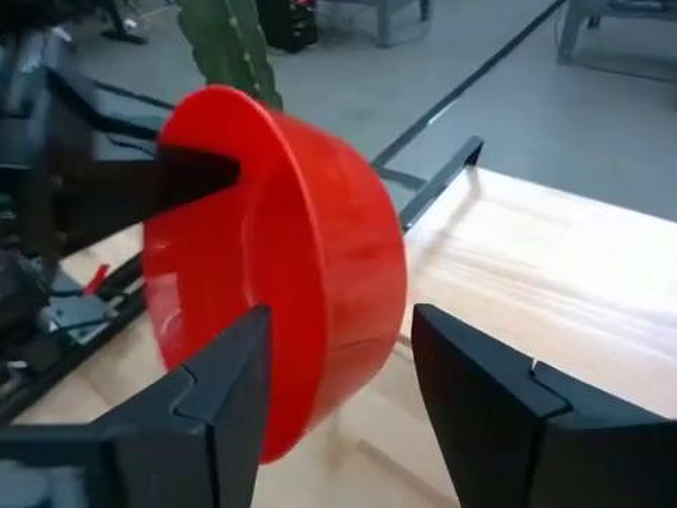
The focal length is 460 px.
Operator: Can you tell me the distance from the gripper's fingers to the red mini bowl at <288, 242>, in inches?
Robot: 3.3
